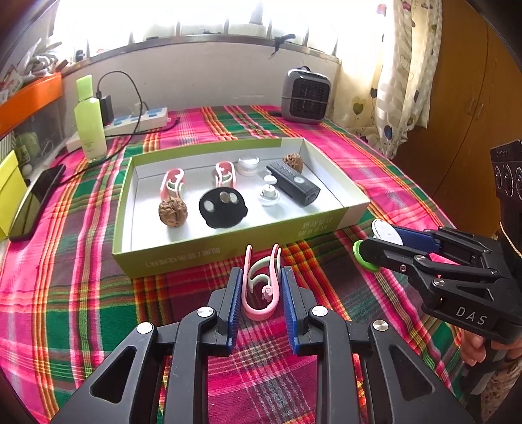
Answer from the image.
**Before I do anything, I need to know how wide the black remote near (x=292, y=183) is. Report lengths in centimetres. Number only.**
2.9

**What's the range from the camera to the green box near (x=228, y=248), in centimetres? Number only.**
15.2

